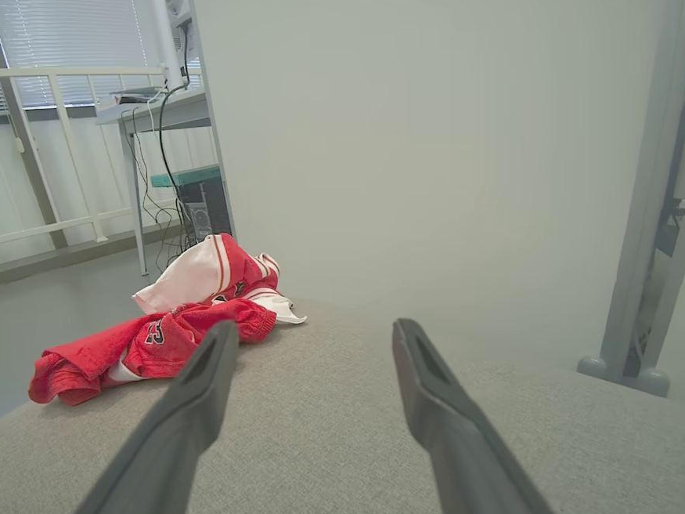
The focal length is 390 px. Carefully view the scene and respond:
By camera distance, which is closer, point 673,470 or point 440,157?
point 673,470

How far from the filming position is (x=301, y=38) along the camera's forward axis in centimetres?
75.1

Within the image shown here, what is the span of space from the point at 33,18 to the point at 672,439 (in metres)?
2.137

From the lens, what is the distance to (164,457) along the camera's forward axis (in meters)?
0.063

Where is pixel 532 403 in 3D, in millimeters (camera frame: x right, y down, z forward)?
(161, 125, 336)

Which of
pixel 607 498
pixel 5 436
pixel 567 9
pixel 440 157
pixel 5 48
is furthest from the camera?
pixel 5 48

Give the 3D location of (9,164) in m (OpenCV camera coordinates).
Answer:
(-1.403, -0.391, 1.484)

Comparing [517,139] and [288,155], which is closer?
[517,139]

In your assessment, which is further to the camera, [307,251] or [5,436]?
[307,251]

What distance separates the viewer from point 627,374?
59.0cm

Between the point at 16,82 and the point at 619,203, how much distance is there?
2.005 meters

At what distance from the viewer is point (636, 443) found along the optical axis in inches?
11.32

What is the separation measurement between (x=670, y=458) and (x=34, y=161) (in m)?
2.052

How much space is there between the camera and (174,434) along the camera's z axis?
0.067 meters

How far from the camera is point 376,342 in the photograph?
0.450 metres

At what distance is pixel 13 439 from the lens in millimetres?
331

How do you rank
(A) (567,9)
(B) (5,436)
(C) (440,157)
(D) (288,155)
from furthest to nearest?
1. (D) (288,155)
2. (C) (440,157)
3. (A) (567,9)
4. (B) (5,436)

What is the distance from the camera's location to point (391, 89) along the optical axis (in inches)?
26.71

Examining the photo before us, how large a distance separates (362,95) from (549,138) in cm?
32.5

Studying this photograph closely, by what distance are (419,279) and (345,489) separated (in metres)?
0.551

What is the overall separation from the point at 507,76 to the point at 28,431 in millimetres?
723

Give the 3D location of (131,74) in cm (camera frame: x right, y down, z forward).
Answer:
(-93.4, -81.4, 163.0)

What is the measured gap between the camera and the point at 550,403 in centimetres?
33.7
